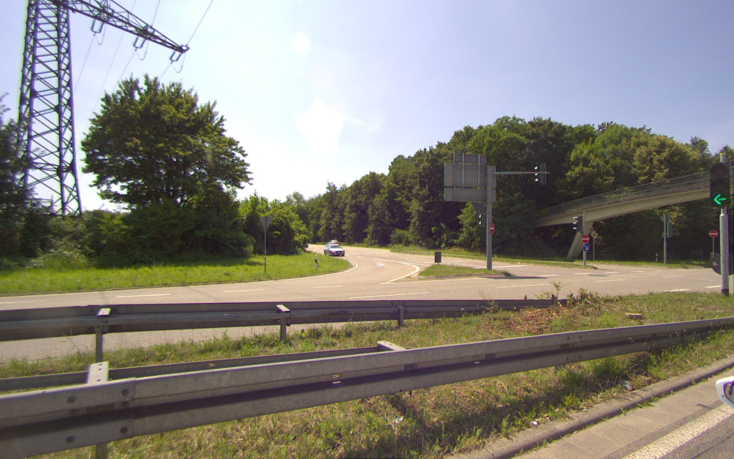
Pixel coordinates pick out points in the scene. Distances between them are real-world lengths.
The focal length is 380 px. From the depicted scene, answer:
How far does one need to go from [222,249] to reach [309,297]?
16425 millimetres

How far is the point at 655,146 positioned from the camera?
4876 cm

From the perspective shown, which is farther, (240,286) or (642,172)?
(642,172)

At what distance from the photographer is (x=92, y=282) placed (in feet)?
42.8

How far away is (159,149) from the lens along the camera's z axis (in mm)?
25090

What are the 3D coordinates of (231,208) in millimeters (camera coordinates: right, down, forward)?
(-10322, -1681, 28053)

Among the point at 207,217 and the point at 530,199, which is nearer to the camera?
the point at 207,217

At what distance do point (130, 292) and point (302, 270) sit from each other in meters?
9.93

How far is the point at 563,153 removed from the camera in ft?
174

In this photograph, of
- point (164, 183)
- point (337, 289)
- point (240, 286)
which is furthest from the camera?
point (164, 183)

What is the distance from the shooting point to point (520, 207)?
48.4 meters

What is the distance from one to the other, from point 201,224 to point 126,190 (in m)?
9.24

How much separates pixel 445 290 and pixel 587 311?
5080 millimetres

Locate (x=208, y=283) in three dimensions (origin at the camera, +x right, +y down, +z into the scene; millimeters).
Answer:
(-6304, 1904, 14674)

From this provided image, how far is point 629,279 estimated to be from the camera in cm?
1561

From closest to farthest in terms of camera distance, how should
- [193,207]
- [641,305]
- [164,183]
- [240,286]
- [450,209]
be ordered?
[641,305] → [240,286] → [164,183] → [193,207] → [450,209]

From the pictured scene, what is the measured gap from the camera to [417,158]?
76.2m

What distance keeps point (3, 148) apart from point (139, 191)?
28.2ft

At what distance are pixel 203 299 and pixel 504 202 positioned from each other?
45.9 meters

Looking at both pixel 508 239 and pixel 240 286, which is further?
pixel 508 239

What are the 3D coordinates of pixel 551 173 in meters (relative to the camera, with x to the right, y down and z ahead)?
(25.38, -7.88, 52.70)

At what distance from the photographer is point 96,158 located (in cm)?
2444

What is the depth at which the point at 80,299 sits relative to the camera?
9905 millimetres
